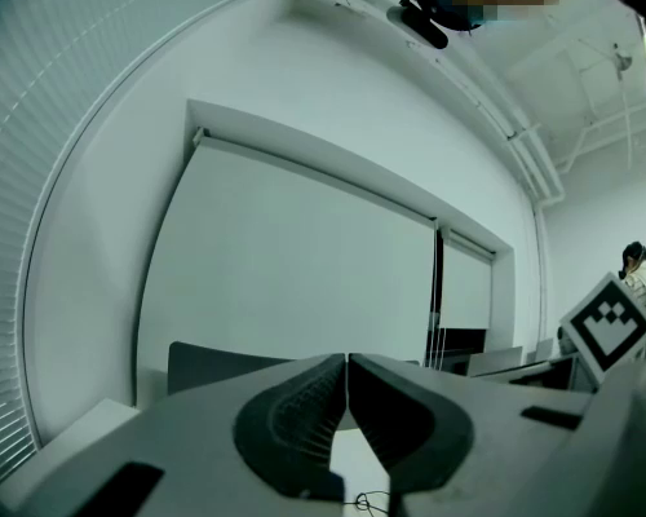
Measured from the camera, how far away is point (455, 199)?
909 mm

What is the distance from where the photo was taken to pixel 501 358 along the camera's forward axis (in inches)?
31.97

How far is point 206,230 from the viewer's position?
64.4 cm

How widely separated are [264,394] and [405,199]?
1.028 m

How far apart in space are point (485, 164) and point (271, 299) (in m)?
1.816

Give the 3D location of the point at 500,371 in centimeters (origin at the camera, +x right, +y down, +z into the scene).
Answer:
(104.2, 69.4, 79.2)

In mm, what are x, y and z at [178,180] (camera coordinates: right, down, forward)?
(-615, -324, 704)

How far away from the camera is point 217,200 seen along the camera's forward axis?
0.668 m

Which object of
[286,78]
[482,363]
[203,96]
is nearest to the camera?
[203,96]

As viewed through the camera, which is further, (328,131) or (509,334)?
(509,334)

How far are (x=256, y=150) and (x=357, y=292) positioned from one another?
28.67 inches

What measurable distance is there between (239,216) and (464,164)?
1376 millimetres

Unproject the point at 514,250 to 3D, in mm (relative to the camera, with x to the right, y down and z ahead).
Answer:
(1562, -64, 1161)

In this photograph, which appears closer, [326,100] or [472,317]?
[326,100]

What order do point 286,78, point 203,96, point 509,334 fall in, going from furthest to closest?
1. point 509,334
2. point 286,78
3. point 203,96

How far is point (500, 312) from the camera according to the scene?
1158mm

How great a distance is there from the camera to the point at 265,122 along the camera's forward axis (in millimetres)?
621

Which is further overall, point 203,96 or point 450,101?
point 450,101

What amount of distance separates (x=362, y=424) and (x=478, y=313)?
5.241 feet

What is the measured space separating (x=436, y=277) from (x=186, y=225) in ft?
4.048

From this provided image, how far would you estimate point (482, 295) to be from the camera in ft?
3.979

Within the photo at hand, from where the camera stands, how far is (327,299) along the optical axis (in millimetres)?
748

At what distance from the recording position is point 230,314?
2.079 ft
